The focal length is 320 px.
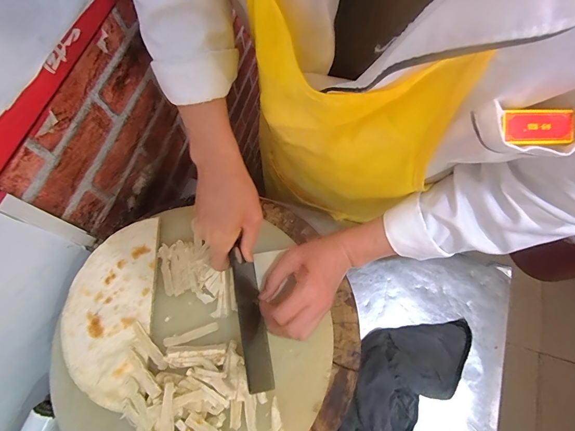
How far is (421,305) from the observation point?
51.6cm

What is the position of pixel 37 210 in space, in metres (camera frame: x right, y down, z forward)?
(-0.311, -0.006, 0.398)

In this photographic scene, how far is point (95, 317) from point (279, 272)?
0.252 meters

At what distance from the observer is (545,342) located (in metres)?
1.334

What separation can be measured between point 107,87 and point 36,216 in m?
0.202

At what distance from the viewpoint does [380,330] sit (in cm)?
51.6

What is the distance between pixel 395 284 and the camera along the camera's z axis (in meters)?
0.539

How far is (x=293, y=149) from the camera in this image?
0.369 m

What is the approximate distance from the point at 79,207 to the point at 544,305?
175.1 cm

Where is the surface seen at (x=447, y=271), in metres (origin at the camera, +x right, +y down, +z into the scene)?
(0.270, 0.095, 0.541)

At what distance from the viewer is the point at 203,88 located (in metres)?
0.329

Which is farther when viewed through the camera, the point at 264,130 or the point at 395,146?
the point at 264,130

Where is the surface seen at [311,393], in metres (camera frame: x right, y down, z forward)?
(0.031, 0.227, 0.407)

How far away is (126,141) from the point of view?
0.523 metres

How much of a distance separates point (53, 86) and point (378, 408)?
0.593 meters

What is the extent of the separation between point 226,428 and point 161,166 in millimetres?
470

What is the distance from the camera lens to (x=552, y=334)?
1341 millimetres

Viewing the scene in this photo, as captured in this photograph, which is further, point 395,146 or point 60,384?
point 60,384

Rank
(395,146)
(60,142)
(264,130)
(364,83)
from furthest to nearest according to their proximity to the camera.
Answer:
(264,130)
(60,142)
(395,146)
(364,83)

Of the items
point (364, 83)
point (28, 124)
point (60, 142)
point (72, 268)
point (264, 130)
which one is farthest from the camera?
point (264, 130)

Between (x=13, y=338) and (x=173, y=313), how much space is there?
0.652 feet

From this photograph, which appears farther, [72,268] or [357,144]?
[72,268]

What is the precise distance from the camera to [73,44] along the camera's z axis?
39.1 cm
